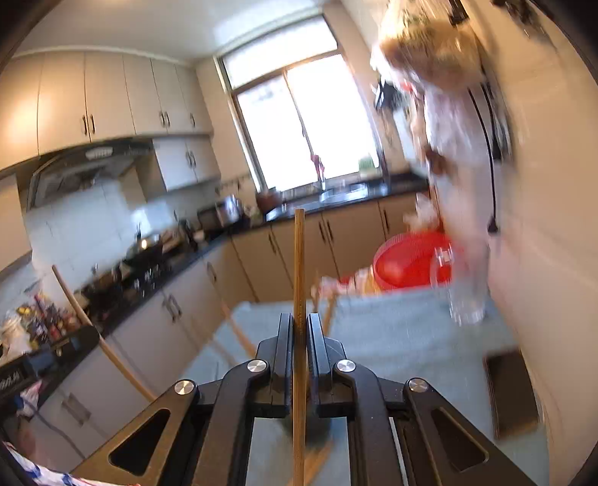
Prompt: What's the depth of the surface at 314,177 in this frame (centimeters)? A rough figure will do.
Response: 204

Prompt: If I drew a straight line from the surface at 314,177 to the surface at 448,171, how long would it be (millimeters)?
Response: 1360

